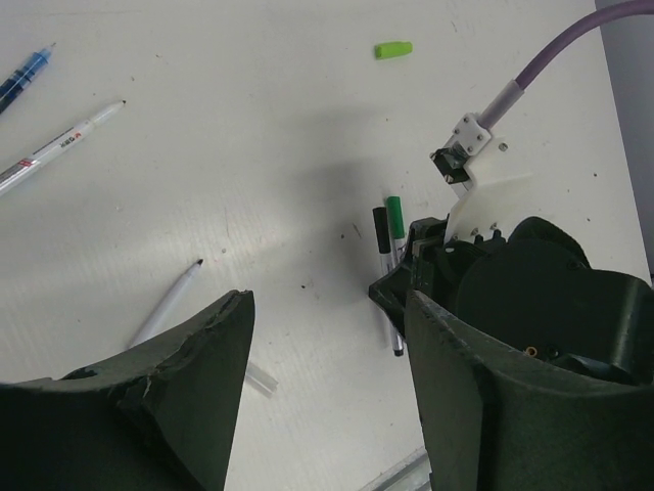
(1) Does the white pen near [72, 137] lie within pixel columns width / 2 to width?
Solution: No.
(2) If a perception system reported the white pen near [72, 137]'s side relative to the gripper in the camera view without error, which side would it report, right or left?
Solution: Left.
